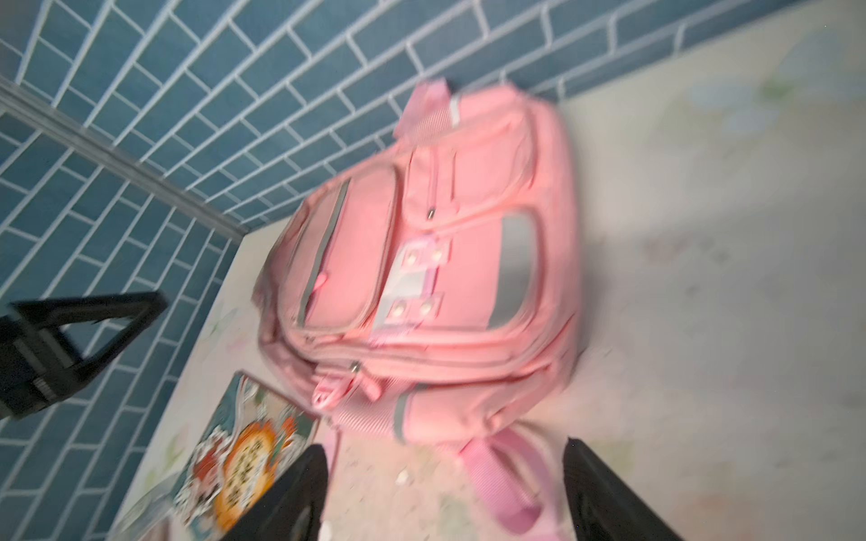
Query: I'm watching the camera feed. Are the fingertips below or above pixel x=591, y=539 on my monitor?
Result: above
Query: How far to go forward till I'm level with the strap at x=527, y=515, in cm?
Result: 5.9 cm
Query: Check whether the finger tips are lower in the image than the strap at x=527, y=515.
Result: nope
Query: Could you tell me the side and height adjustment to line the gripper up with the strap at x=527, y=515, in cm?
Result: 6.2 cm right; 14.3 cm down
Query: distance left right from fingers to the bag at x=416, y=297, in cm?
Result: 2.0 cm left
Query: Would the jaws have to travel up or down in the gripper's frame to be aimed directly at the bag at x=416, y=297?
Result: down
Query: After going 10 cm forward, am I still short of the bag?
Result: yep
